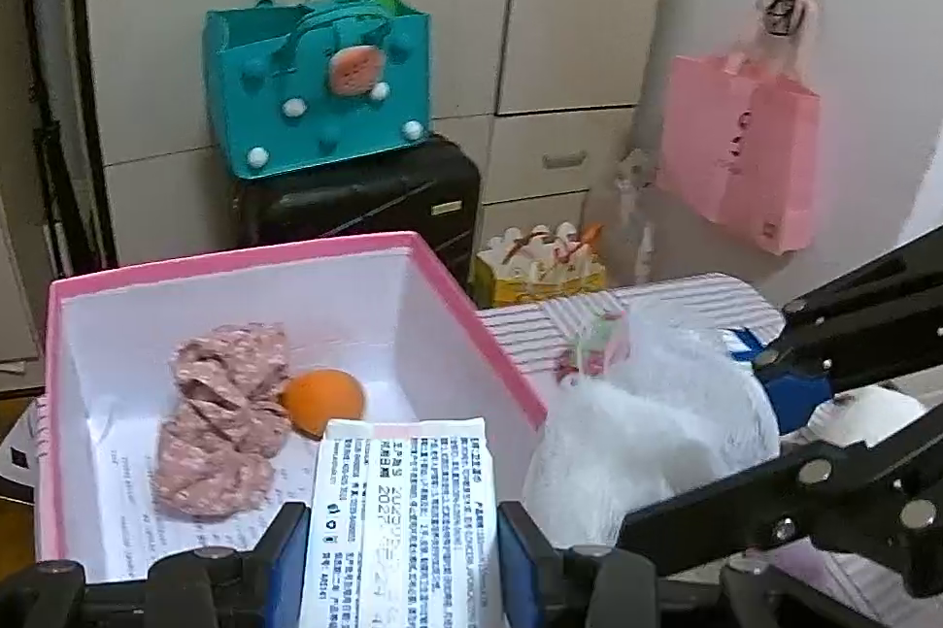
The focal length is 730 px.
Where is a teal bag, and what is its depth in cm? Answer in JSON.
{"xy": [319, 70], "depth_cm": 88.6}
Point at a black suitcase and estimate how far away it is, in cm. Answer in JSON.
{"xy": [360, 205], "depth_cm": 98.4}
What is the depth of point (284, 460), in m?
0.41
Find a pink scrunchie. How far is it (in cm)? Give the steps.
Location: (218, 447)
Opposite edges: (213, 521), (239, 325)
Apparent size = √((239 - 213)² + (521 - 325)²) = 198 px
Actual size ≈ 10.3 cm
Distance = focal length × actual size / apparent size = 730 × 10.3 / 198 = 38.0 cm
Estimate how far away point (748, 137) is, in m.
1.03
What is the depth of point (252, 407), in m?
0.39
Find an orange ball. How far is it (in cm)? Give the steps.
Location: (322, 399)
Opposite edges: (288, 416), (359, 381)
Apparent size = √((359 - 288)² + (416 - 381)²) = 79 px
Actual size ≈ 4.6 cm
Distance = focal length × actual size / apparent size = 730 × 4.6 / 79 = 42.5 cm
